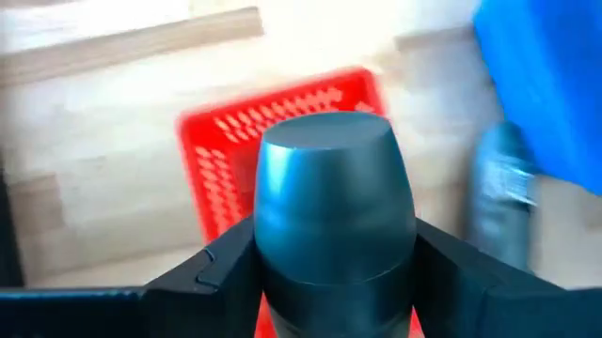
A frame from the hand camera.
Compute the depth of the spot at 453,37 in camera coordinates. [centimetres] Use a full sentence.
In this image, the depth of the spot at 453,37 is roughly 23.8 cm.
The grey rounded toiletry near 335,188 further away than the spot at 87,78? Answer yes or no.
no
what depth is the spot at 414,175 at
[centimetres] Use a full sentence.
The spot at 414,175 lies at roughly 23.4 cm from the camera.
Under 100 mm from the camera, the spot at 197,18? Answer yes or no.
no
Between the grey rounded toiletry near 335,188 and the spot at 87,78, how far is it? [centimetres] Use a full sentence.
Measured point to point, the spot at 87,78 and the grey rounded toiletry near 335,188 are 23.6 cm apart.
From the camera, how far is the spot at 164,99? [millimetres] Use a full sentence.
The distance between the lens and the spot at 164,99 is 224 mm.
